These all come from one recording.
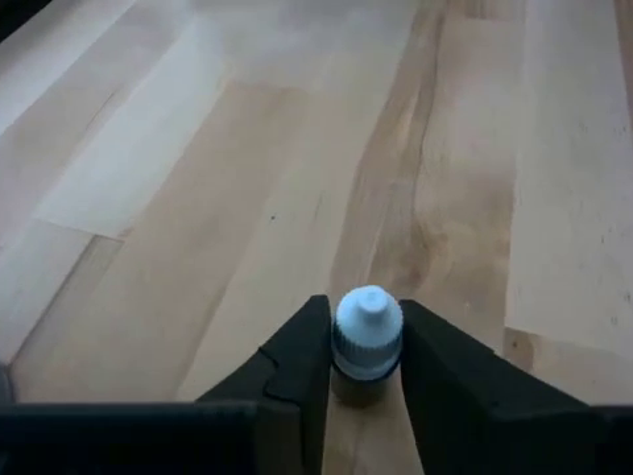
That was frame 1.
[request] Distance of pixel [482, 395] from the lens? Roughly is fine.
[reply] About 60mm.
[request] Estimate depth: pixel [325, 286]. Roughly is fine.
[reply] About 140mm.
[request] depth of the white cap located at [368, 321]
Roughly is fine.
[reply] About 85mm.
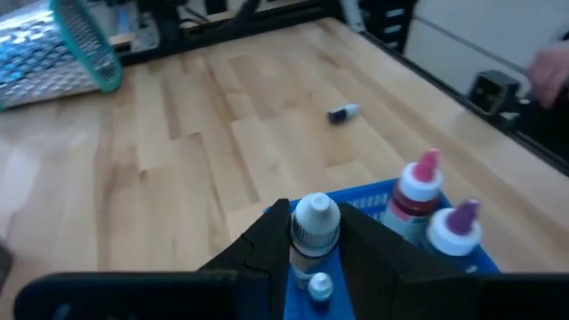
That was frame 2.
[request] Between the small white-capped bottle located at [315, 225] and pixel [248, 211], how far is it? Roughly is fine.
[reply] About 237mm.
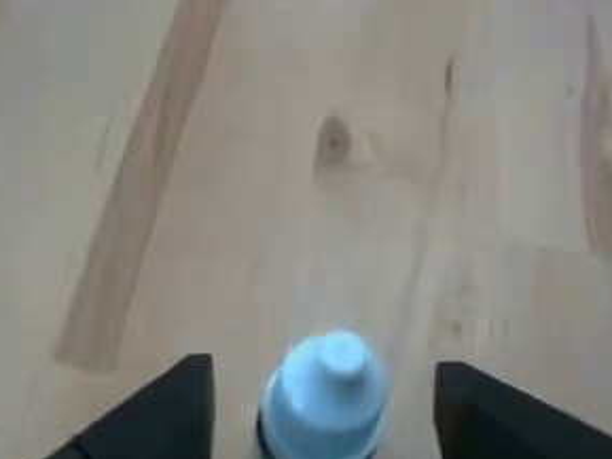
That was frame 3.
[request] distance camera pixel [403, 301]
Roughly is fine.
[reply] About 145mm.
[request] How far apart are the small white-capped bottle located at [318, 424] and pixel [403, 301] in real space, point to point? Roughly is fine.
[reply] About 52mm.
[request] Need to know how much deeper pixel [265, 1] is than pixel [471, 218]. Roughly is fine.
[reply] About 36mm.
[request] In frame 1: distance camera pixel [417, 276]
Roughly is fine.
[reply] About 140mm.
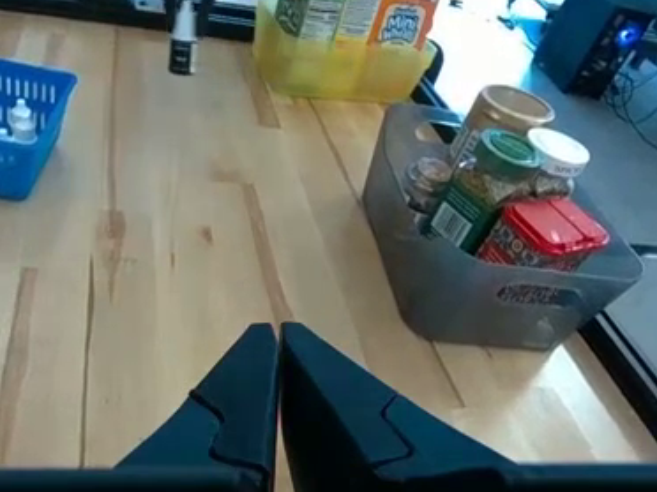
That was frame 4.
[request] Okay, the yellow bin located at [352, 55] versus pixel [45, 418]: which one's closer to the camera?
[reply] Pixel [45, 418].
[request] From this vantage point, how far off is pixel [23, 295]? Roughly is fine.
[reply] About 331mm.
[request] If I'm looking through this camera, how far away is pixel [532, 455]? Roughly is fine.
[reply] About 365mm.
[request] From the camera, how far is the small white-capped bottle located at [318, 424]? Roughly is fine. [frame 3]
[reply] About 99mm.
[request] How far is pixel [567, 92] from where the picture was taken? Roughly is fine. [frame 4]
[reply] About 3499mm.
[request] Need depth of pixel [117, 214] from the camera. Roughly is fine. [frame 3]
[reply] About 148mm.
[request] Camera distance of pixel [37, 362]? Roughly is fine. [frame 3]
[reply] About 126mm.
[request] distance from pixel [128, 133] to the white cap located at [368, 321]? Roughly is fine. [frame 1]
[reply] About 152mm.
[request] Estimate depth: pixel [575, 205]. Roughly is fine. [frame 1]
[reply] About 153mm.
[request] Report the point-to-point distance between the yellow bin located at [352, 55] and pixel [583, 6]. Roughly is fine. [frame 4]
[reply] About 3267mm.
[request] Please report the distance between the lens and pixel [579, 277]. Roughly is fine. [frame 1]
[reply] About 136mm.
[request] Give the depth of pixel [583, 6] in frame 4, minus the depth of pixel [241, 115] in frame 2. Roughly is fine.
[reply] 2956mm.
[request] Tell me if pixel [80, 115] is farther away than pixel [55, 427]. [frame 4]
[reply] Yes.
